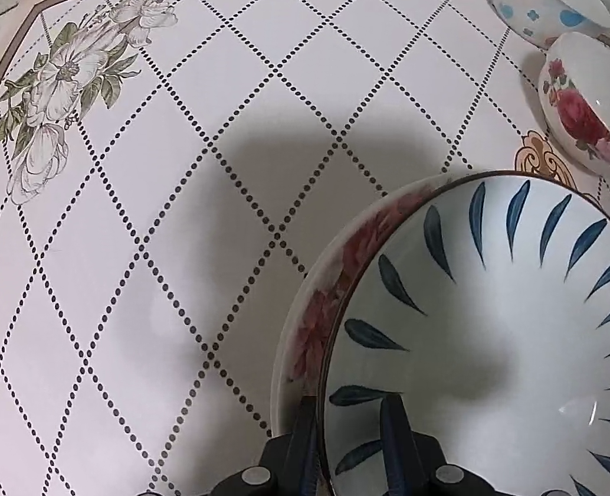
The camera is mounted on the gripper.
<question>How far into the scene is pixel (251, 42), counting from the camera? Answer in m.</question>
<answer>Close to 0.226 m.</answer>
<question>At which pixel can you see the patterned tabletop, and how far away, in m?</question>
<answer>(140, 264), 0.179 m</answer>
